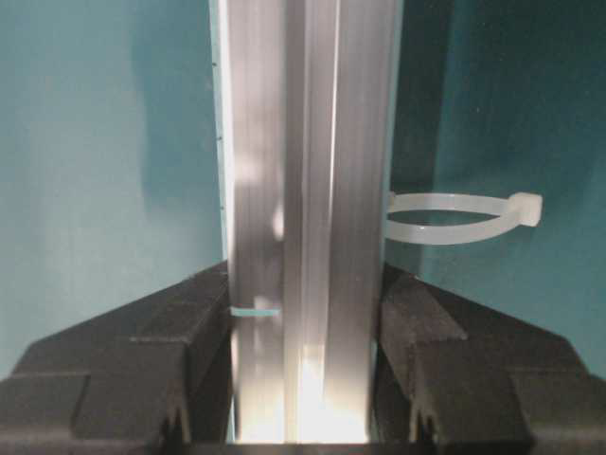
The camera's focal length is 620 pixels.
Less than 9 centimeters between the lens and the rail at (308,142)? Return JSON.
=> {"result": false}
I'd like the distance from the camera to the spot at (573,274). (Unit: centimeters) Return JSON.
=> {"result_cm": 18.5}
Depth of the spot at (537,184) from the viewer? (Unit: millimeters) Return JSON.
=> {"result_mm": 174}
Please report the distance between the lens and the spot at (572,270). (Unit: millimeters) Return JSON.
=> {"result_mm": 185}
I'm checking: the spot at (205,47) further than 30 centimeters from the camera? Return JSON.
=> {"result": false}
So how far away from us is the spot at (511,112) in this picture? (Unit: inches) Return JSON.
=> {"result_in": 6.5}
